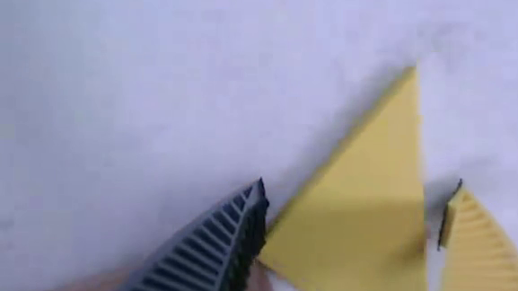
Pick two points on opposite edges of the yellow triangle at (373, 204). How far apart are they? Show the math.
True size: about 4.0 cm
Endpoints: (287, 208), (422, 203)
Apparent size = sqrt((422 - 287)^2 + (208 - 203)^2) = 135 px
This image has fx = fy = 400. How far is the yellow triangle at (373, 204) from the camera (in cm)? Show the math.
Distance from the camera = focal length * true size / apparent size = 400 * 4.0 / 135 = 11.9 cm
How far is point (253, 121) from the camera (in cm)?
12.0
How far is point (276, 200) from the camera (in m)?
0.127
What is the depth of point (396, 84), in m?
0.115
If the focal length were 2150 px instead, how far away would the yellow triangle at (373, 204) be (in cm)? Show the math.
Distance from the camera = focal length * true size / apparent size = 2150 * 4.0 / 135 = 63.7 cm
